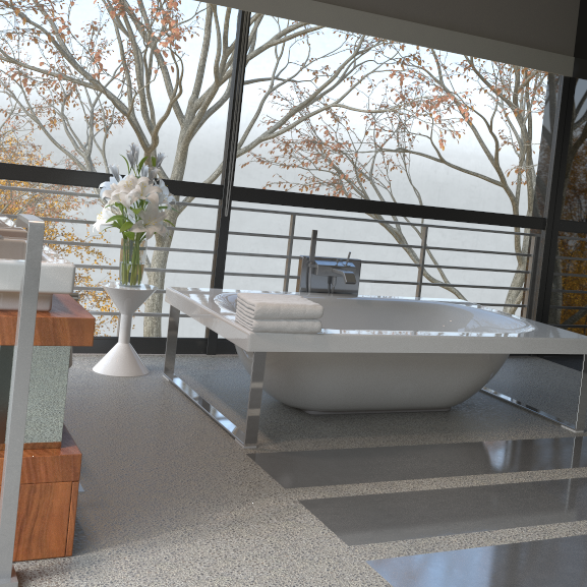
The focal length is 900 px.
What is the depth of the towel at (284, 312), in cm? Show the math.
Edges: (235, 311), (322, 315)
Actual span ≈ 38.8 cm
Apparent span = √((322 − 235)² + (315 − 311)²) = 87 px
Distance = focal length × actual span ÷ apparent span = 900 × 38.8 ÷ 87 = 401.4 cm
